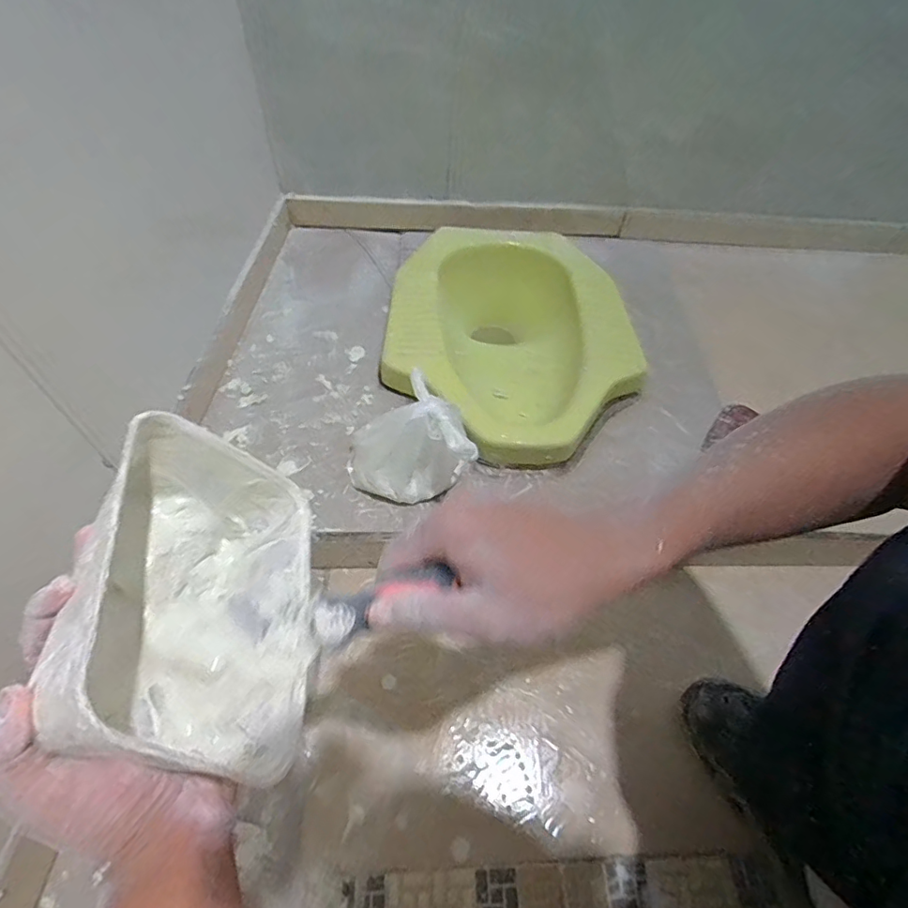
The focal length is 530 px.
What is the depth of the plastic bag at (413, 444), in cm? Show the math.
Opposite edges: (452, 405), (369, 495)
Real span ≈ 14.6 cm
Span in pixels = √((452 - 369)² + (495 - 405)²) = 122 px
Depth = focal length · real span / span in pixels = 530 · 14.6 / 122 = 63.4 cm
